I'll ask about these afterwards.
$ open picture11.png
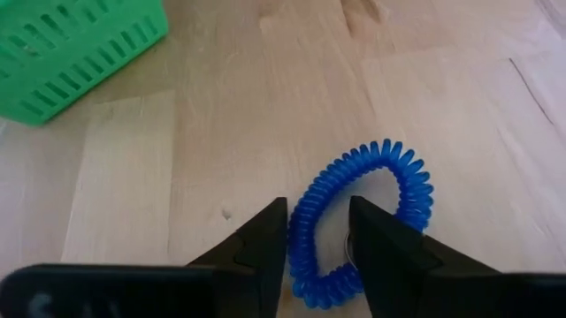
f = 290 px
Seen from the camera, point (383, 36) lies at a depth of 14.2 centimetres.
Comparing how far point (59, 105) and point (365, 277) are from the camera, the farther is point (59, 105).
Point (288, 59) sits 14.3 centimetres from the camera.
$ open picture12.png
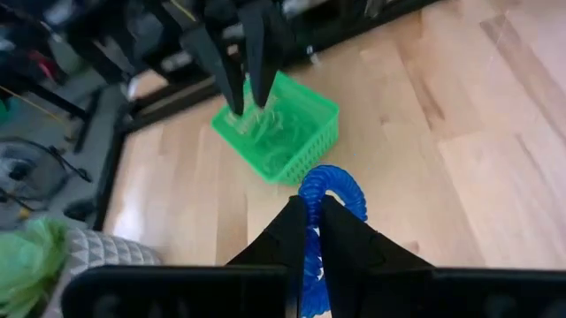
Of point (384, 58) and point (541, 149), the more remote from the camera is point (384, 58).
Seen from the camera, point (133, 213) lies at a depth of 47.1 centimetres.
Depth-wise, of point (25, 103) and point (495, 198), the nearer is point (495, 198).
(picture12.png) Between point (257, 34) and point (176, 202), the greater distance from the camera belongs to point (176, 202).
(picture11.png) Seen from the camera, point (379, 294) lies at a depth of 7.9 centimetres.
